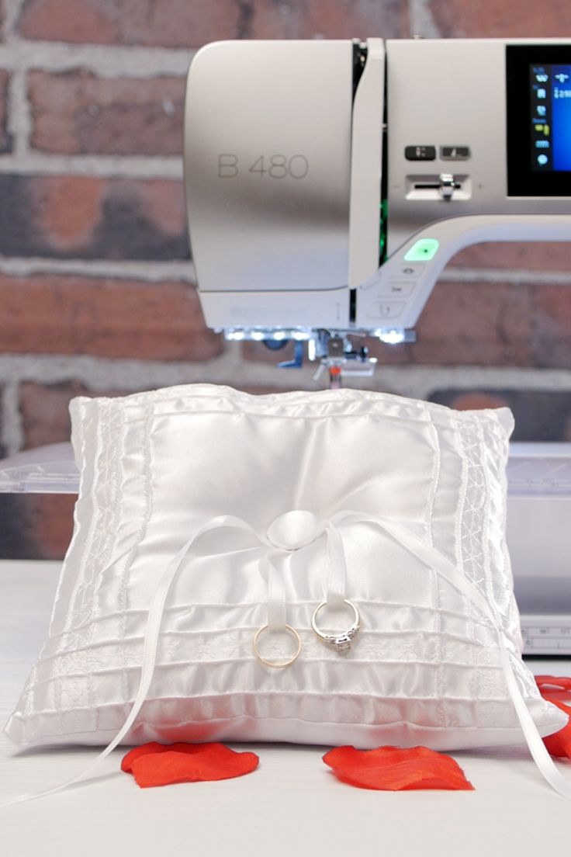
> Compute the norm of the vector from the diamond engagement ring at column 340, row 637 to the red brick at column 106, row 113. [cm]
61.0 cm
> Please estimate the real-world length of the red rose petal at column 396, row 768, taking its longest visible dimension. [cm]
5.8 cm
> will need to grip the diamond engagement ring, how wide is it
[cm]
2.0 cm
